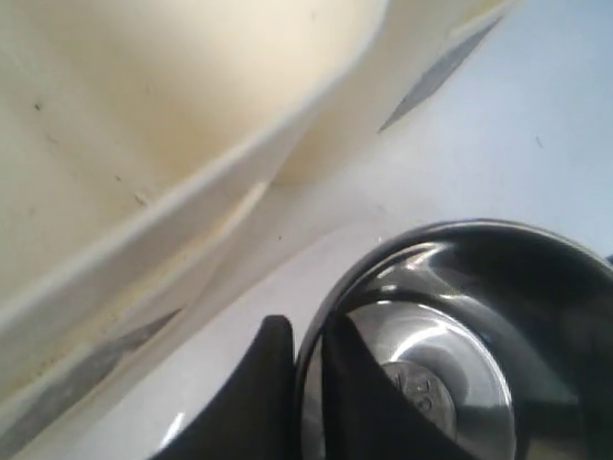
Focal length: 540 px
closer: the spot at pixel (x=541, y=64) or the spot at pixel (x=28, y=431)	spot at pixel (x=28, y=431)
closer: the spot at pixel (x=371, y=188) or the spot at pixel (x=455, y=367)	spot at pixel (x=455, y=367)
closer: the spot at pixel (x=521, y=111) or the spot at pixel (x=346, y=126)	spot at pixel (x=346, y=126)
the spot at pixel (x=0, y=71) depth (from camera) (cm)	22.2
